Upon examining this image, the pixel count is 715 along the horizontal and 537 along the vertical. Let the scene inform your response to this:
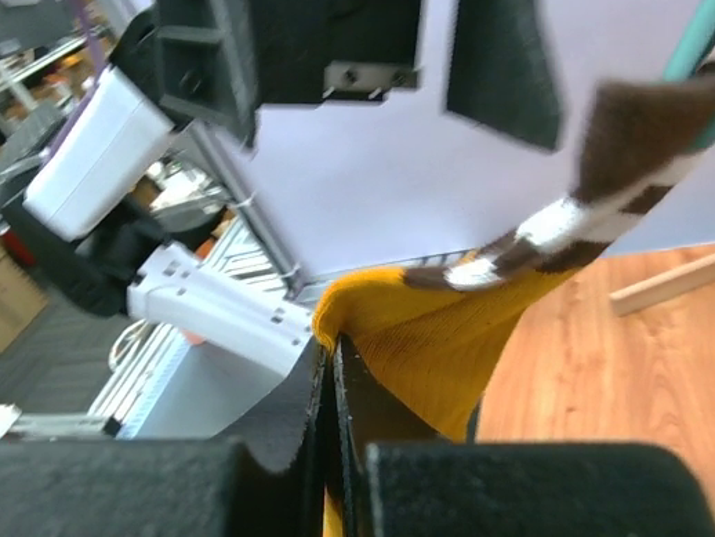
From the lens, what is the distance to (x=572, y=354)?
1.830 feet

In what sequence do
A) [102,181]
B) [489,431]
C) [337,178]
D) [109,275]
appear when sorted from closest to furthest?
[102,181], [109,275], [489,431], [337,178]

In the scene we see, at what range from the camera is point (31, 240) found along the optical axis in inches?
16.57

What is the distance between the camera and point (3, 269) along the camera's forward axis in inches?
144.79

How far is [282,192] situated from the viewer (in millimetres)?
781

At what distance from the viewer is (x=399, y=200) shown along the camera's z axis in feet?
2.417

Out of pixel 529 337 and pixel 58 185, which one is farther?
pixel 529 337

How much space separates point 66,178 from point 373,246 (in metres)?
0.484

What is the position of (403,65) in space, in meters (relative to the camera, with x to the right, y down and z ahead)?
(0.019, -0.082, 0.217)

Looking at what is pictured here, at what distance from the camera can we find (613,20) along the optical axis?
1.737 feet

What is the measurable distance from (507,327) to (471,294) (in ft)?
0.075

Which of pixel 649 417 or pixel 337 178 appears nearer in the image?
pixel 649 417

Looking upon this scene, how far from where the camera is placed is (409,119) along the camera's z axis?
65.6cm

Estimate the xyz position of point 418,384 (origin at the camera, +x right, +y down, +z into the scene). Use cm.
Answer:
(1.8, 3.5, 16.0)

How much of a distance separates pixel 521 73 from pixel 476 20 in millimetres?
36

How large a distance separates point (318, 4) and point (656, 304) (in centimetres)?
50.9

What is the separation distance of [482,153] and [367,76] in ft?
1.561

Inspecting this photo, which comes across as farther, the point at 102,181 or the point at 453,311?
the point at 102,181

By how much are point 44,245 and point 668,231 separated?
26.15 inches

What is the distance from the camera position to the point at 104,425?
763 mm

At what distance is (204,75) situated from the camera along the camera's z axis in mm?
176

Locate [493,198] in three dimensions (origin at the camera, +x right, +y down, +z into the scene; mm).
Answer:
(174, -90, 695)

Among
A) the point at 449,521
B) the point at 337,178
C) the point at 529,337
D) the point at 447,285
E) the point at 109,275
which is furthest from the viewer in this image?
the point at 337,178
